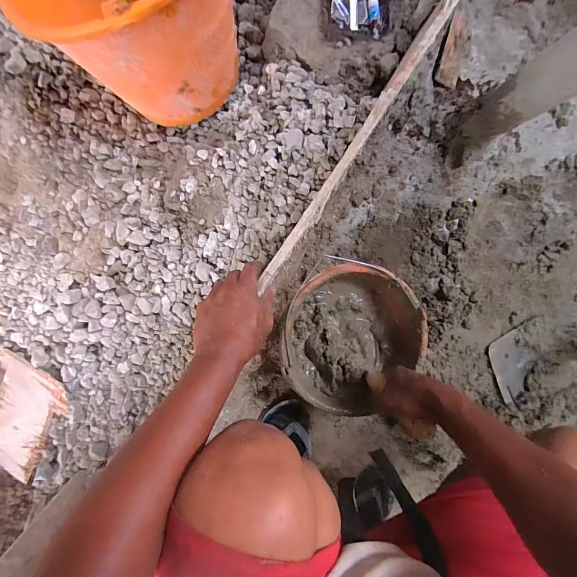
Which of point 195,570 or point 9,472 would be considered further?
point 9,472

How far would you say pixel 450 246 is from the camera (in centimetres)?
72.6

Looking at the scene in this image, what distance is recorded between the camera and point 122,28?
41.8 centimetres

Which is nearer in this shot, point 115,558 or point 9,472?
point 115,558

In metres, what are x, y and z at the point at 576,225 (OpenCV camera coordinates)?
(0.673, -0.146, 0.774)

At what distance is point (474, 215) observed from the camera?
2.450 feet

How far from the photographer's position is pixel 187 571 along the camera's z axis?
0.231 meters

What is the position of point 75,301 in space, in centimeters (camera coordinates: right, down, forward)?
(-40.1, 2.5, 63.3)

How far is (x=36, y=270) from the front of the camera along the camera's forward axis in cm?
64.0

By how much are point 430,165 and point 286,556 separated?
73.4cm

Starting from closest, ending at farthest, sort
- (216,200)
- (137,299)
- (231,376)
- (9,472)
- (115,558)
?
(115,558), (231,376), (216,200), (137,299), (9,472)

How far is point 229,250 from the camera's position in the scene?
0.514 metres

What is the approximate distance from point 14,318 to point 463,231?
0.964m

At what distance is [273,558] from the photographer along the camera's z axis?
0.724ft

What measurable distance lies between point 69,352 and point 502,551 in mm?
763

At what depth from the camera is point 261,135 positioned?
1.762ft

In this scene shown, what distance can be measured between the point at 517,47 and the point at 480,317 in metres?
0.608

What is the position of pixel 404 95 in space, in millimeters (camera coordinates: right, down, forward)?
(223, -370, 653)

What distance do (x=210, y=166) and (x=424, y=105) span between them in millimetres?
469

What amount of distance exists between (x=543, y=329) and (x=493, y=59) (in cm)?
61.7

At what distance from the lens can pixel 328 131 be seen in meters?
0.488

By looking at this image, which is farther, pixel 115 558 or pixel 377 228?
pixel 377 228

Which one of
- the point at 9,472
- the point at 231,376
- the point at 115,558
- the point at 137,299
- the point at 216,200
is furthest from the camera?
the point at 9,472
